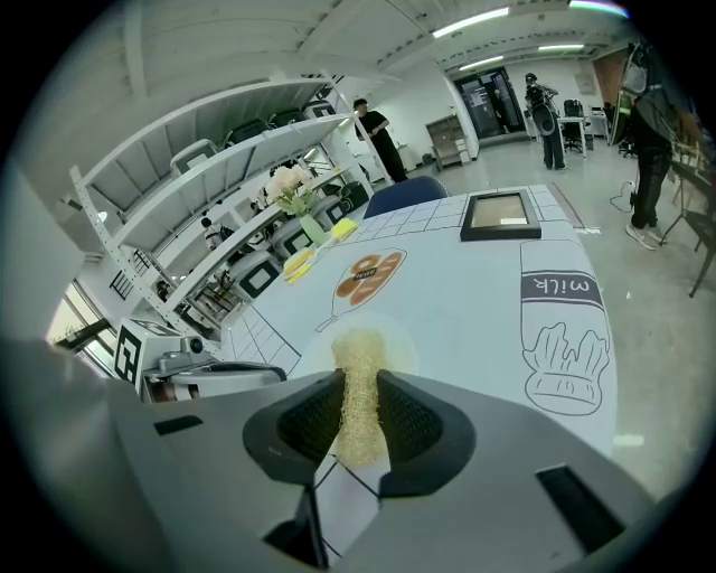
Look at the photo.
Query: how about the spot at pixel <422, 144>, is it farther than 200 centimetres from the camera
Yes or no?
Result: yes
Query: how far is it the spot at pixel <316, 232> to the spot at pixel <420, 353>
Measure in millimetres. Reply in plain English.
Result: Between the spot at pixel <316, 232> and the spot at pixel <420, 353>, the distance is 545 millimetres.
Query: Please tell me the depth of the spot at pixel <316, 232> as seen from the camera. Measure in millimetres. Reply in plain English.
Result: The spot at pixel <316, 232> appears at a camera distance of 575 millimetres.
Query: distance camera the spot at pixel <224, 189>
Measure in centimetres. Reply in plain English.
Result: The spot at pixel <224, 189> appears at a camera distance of 100.9 centimetres.
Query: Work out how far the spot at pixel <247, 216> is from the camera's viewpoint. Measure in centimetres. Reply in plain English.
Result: The depth of the spot at pixel <247, 216> is 406.8 centimetres.
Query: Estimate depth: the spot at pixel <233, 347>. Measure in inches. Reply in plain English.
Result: Relative to the camera, the spot at pixel <233, 347> sits at a depth of 15.3 inches.
